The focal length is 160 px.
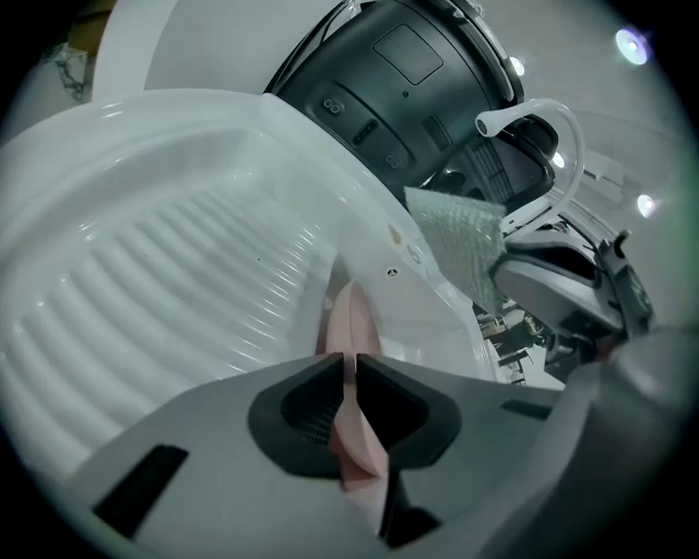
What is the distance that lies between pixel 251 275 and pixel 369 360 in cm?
10.6

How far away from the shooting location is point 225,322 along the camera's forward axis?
8.8cm

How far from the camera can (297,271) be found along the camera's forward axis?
15.7 cm

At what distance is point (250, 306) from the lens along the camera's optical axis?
10.6cm

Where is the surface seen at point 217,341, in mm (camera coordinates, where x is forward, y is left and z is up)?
(79, 78, -39)

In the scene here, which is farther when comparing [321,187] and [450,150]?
[450,150]

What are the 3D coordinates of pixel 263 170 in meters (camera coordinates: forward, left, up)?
(0.176, 0.109, 0.134)

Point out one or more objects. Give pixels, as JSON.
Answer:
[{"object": "pink plate", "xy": [351, 317]}]

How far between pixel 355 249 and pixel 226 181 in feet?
0.61

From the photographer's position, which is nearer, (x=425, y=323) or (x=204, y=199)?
(x=204, y=199)

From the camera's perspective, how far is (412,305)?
319 mm

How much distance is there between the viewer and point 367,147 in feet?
1.34

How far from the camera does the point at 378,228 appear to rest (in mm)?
239

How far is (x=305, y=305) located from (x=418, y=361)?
1.269 feet

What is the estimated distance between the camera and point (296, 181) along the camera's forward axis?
18.6cm

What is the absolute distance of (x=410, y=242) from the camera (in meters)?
0.30

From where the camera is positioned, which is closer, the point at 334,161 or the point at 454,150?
the point at 334,161

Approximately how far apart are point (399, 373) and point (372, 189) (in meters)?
0.28
